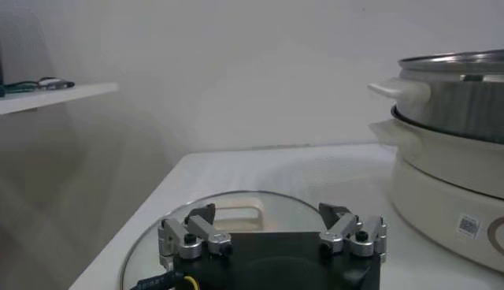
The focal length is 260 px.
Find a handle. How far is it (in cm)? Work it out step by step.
Location: (398, 89)
Endpoints: (368, 86), (430, 93)
Apparent span = √((430 − 368)² + (93 − 86)²) = 62 px
Physical span ≈ 7.7 cm
Depth = focal length × physical span / apparent span = 260 × 7.7 / 62 = 32.3 cm
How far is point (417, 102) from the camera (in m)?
0.296
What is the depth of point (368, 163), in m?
0.570
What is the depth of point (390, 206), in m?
0.409
